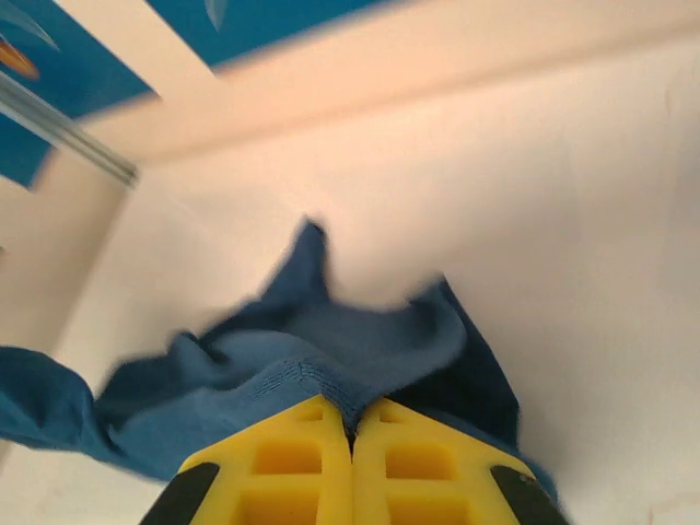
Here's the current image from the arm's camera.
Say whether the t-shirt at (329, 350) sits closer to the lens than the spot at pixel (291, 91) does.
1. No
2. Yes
2.

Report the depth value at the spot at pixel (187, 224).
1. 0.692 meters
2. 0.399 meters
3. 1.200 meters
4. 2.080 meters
1.

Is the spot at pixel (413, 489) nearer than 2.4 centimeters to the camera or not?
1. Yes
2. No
2.

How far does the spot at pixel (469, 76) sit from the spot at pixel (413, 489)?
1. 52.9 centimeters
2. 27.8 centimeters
1.

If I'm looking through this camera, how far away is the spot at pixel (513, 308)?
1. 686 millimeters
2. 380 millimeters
2.

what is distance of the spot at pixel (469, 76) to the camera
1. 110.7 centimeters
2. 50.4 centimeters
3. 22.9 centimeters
2.

